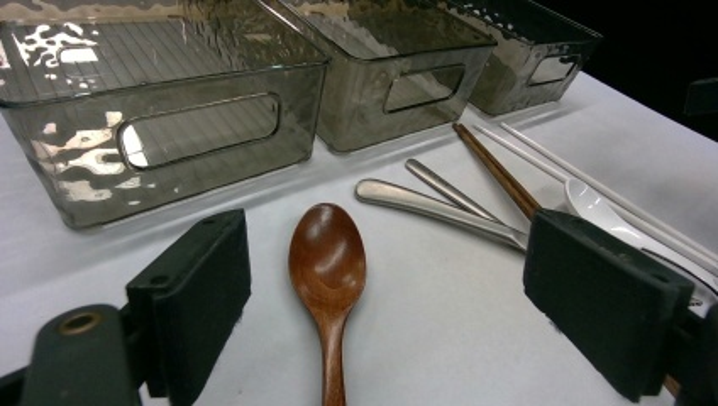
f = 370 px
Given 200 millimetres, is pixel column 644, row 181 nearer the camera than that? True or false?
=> false
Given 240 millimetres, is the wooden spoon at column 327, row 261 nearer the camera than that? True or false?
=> true
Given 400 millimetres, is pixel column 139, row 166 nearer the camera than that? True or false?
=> true
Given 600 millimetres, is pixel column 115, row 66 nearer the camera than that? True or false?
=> true
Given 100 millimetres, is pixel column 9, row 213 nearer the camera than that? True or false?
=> false
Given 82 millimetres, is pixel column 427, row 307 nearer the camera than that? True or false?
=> false
